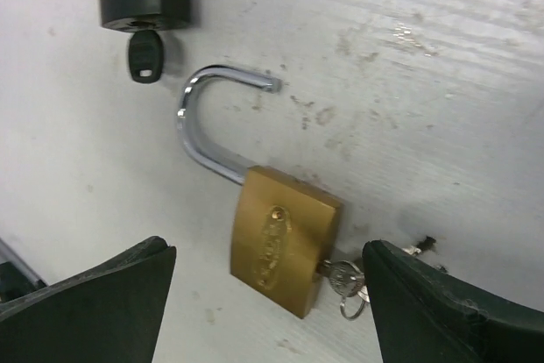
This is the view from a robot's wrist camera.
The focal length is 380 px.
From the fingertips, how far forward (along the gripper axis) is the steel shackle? Still 8.7 cm.
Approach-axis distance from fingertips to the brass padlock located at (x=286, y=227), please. 2.8 cm.
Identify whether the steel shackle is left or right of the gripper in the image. My answer: left.
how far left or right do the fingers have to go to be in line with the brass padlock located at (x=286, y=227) Close to 0.9 cm to the right.
